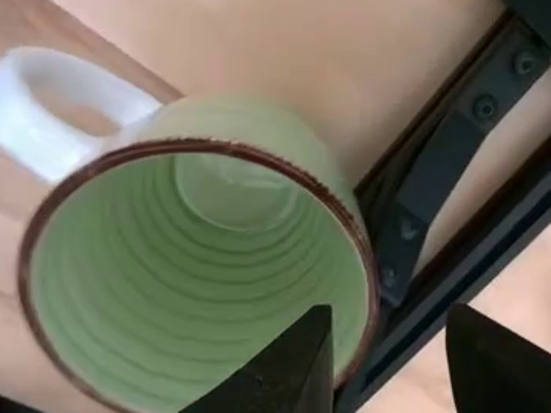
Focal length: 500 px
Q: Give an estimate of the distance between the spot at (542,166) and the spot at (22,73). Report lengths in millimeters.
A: 191 millimeters.
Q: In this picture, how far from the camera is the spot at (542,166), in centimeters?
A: 20.5 centimeters.
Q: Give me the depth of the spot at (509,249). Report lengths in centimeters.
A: 21.8 centimeters.
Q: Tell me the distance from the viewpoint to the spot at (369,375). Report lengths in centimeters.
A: 24.5 centimeters.
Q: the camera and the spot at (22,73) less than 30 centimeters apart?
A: Yep.
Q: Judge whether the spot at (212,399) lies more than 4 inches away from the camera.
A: Nope.
